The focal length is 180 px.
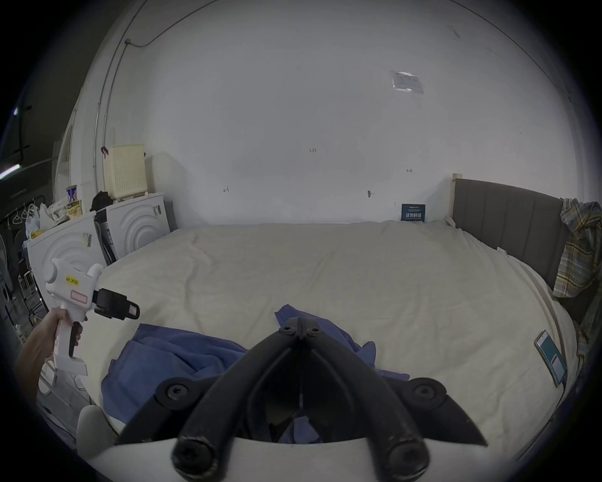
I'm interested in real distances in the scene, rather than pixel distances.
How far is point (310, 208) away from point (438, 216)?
34.75 inches

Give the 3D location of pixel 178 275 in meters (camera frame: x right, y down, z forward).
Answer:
(-0.429, 0.119, 0.527)

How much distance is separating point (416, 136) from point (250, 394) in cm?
128.9

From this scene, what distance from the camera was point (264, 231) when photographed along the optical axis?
961mm

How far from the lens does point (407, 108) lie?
2.554 feet

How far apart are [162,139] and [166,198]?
1.848 ft

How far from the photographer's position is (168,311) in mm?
356

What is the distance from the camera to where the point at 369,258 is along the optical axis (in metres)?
0.577

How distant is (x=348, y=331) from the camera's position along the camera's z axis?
30.8 centimetres

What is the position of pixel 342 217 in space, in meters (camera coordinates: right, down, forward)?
(0.263, -0.151, 1.103)

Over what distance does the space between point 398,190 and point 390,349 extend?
3.257 feet

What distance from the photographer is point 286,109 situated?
3.044 ft

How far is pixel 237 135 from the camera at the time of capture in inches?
40.84

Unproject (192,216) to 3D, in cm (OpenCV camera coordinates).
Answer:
(-91.7, -21.2, 132.1)

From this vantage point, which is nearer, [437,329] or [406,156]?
[437,329]

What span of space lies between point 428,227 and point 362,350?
2.976ft

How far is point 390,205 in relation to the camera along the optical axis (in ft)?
3.339

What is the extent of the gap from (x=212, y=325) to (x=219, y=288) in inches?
5.73

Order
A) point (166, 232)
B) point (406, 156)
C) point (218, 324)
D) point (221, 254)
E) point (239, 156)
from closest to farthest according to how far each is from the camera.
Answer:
point (218, 324) → point (221, 254) → point (406, 156) → point (239, 156) → point (166, 232)

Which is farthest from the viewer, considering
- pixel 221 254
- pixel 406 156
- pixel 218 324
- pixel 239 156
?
pixel 239 156

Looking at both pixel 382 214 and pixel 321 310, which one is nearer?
pixel 321 310

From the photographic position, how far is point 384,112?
0.826 meters

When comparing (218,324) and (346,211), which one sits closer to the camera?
(218,324)
